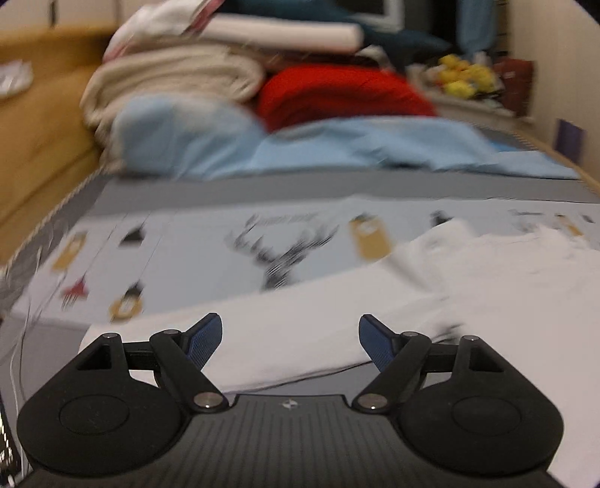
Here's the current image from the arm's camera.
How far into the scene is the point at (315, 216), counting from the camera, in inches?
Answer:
20.3 inches
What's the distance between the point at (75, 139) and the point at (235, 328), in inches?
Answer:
33.4 inches
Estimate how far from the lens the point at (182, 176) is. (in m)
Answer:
0.683 meters
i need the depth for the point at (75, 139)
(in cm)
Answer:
65.3 centimeters
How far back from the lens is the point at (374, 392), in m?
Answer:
0.065 meters
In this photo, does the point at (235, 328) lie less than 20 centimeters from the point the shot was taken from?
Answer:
no
